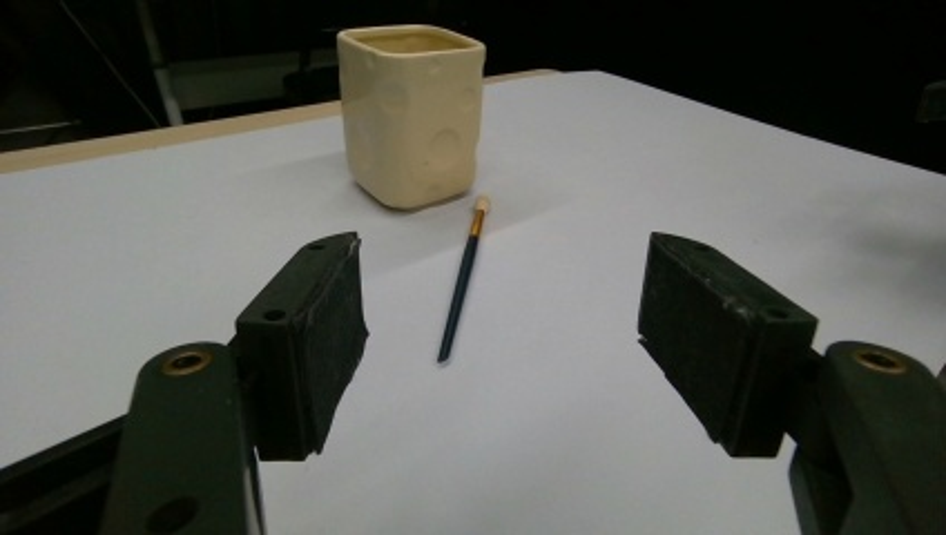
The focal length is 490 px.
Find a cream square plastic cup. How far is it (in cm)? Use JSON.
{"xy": [409, 65], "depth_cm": 28.6}
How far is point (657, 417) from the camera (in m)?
0.22
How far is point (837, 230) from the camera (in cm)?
37.7
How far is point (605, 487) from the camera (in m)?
0.19
